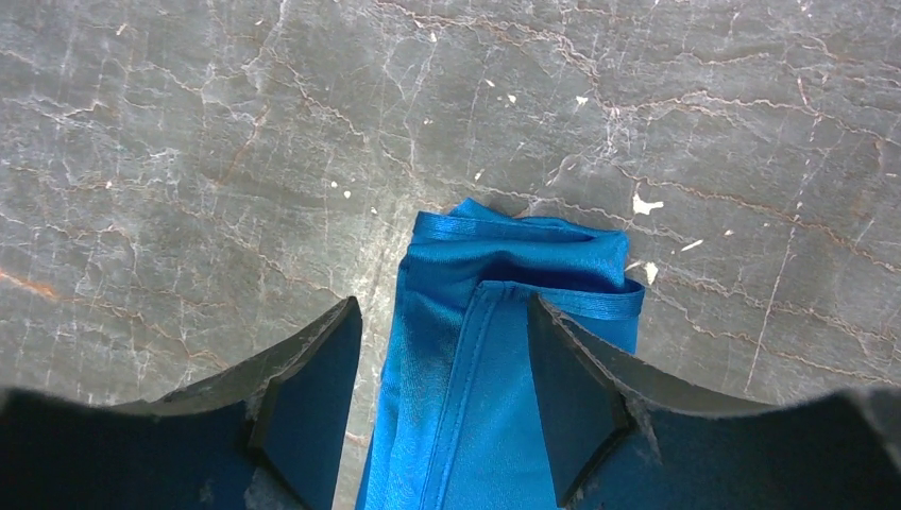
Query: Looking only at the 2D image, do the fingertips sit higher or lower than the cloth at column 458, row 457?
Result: higher
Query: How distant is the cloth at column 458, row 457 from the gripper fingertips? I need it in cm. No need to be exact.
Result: 6
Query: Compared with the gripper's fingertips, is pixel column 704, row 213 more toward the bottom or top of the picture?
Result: top
